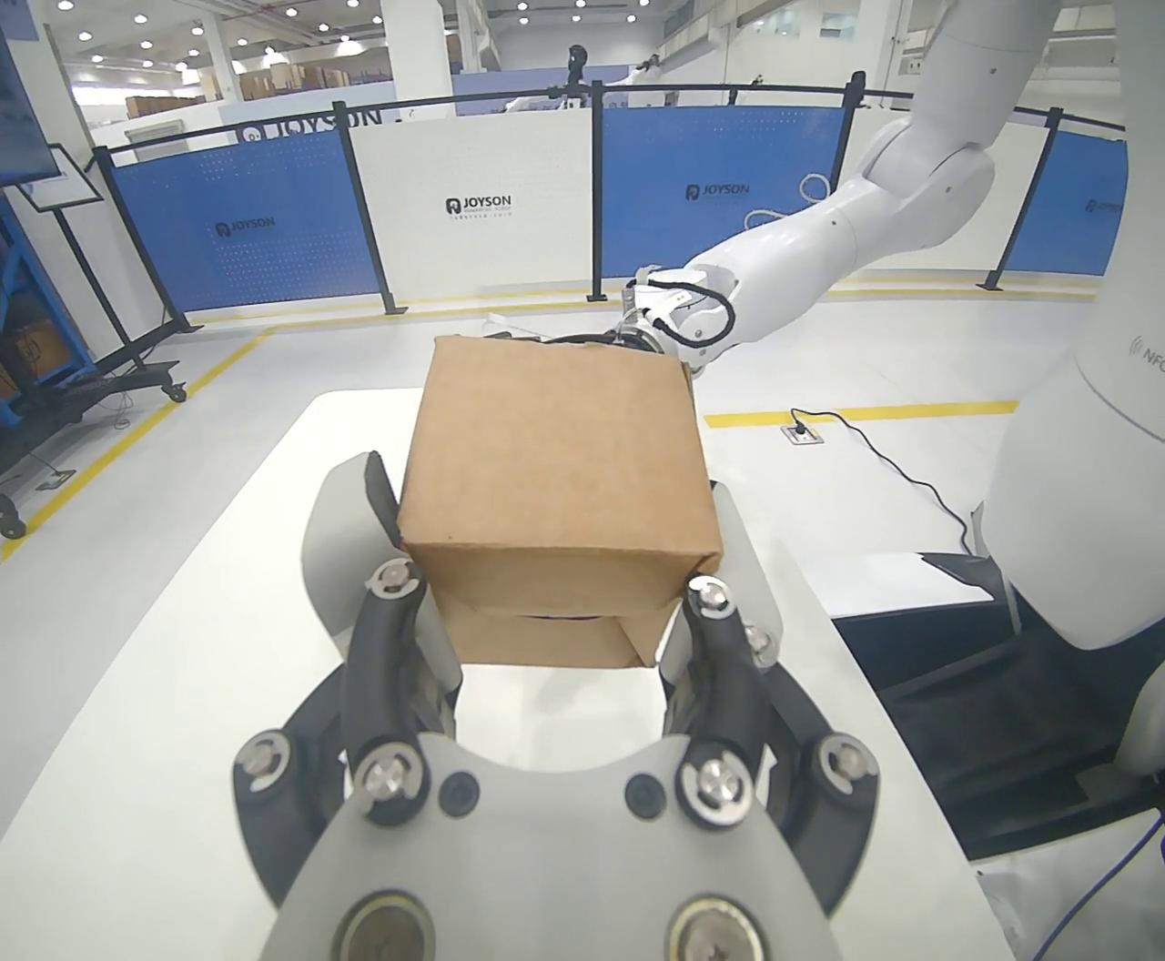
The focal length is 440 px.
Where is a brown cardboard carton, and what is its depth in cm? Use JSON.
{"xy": [545, 411], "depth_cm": 11.8}
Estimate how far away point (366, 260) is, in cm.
283.7
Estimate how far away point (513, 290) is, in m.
3.022
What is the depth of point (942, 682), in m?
0.592
